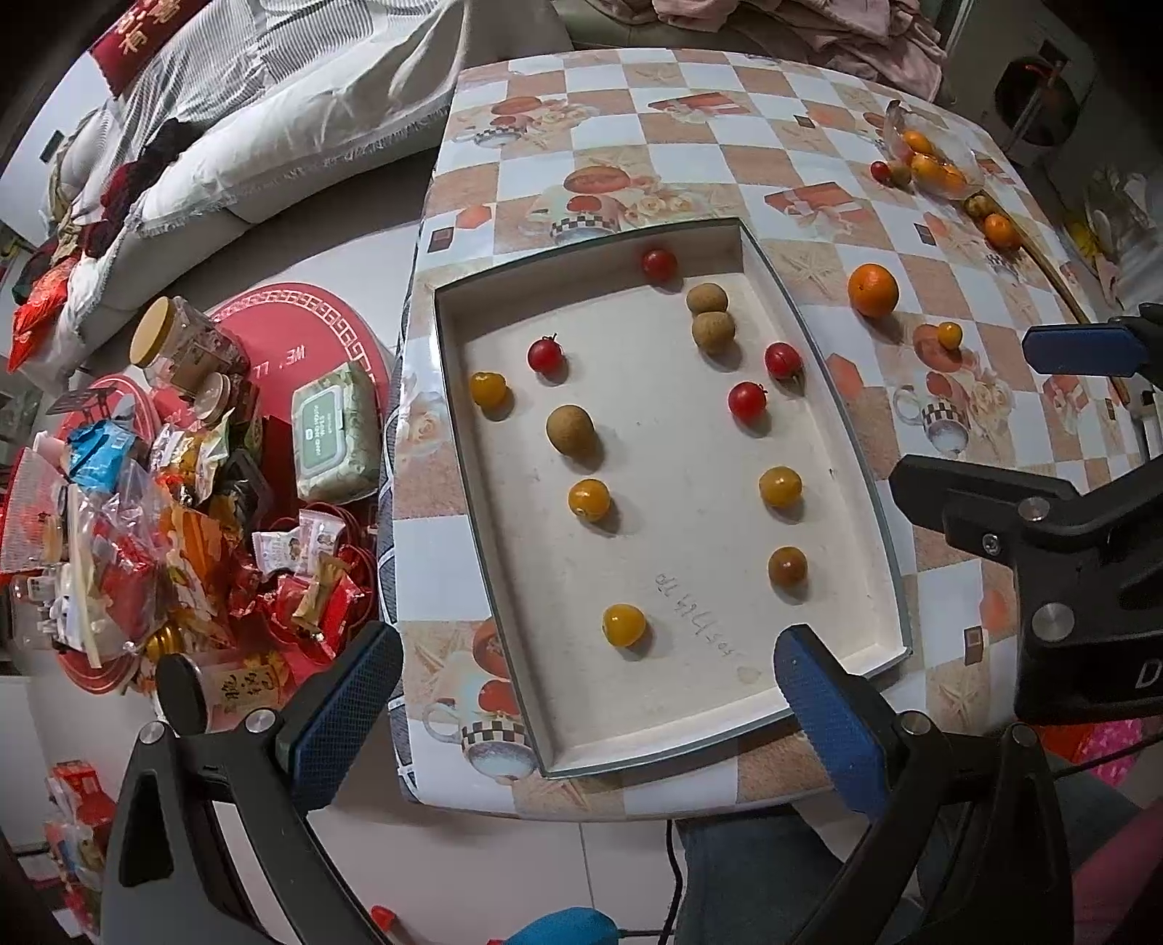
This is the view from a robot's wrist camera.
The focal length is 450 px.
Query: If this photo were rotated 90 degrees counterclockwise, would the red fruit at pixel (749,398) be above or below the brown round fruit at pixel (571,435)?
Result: above
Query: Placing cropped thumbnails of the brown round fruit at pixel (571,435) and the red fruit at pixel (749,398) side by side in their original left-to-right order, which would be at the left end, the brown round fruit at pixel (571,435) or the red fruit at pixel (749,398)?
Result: the brown round fruit
